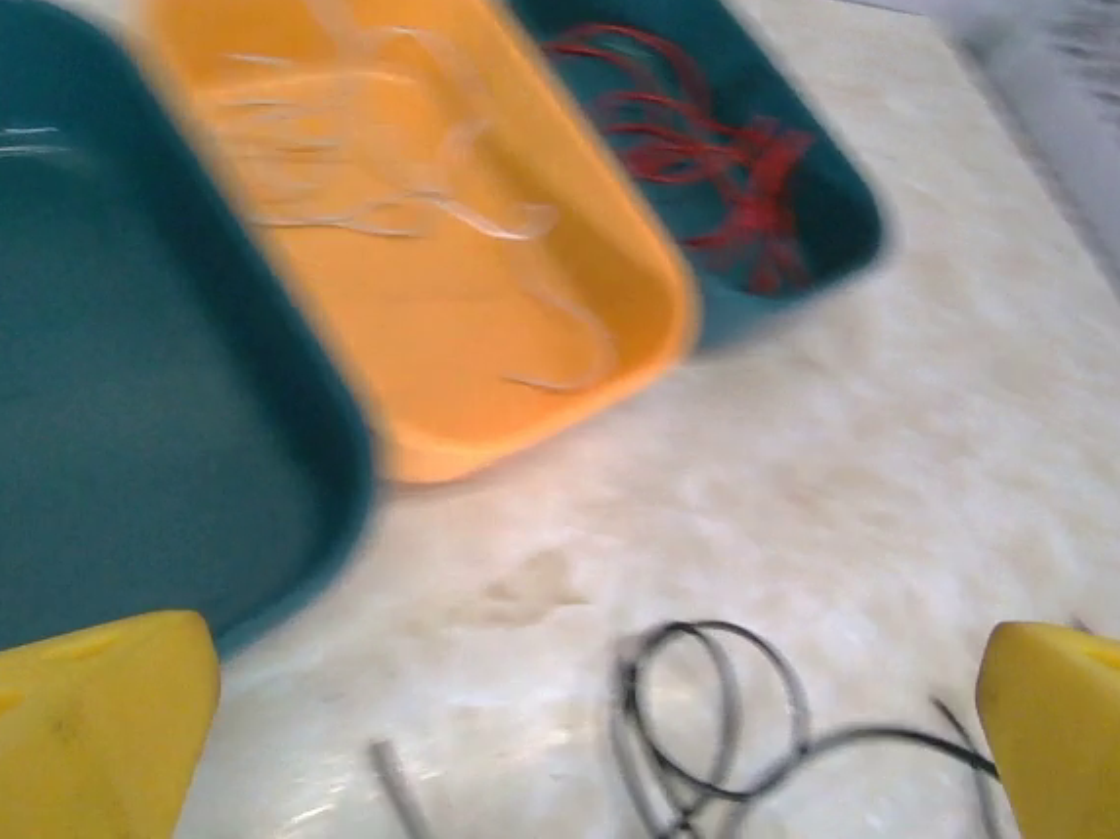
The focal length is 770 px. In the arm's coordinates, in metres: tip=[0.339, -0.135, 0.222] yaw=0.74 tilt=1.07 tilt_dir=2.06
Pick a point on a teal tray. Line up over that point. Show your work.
Teal tray: at (176, 458)
Going straight down, the gripper lands at: (335, 779)
Error right in the picture ≈ -0.074 m
Error up in the picture ≈ 0.100 m
Picture right, in the arm's axes = (cos(yaw), sin(yaw)) = (cos(0.74), sin(0.74)) = (0.738, 0.674)
Picture up, in the arm's axes = (-sin(yaw), cos(yaw)) = (-0.674, 0.738)
Move = error right × picture right + error up × picture up = -0.074 × (0.738, 0.674) + 0.100 × (-0.674, 0.738) = (-0.122, 0.024) m
Target = tip + move = (0.339, -0.135) + (-0.122, 0.024) = (0.217, -0.111) m
Length of the move = √((-0.122)² + 0.024²) = 0.124 m
Lined up before moving (within 0.02 m)? 0.124 ≥ 0.02, so no
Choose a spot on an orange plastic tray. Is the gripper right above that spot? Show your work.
Orange plastic tray: at (432, 315)
Going straight down, the gripper lands at: (335, 779)
Error right in the picture ≈ 0.010 m
Error up in the picture ≈ 0.189 m
Picture right, in the arm's axes = (cos(yaw), sin(yaw)) = (cos(0.74), sin(0.74)) = (0.738, 0.674)
Picture up, in the arm's axes = (-sin(yaw), cos(yaw)) = (-0.674, 0.738)
Move = error right × picture right + error up × picture up = 0.010 × (0.738, 0.674) + 0.189 × (-0.674, 0.738) = (-0.120, 0.146) m
Target = tip + move = (0.339, -0.135) + (-0.120, 0.146) = (0.219, 0.011) m
Length of the move = √((-0.120)² + 0.146²) = 0.189 m
Lined up (within 0.02 m)? 0.189 ≥ 0.02, so no
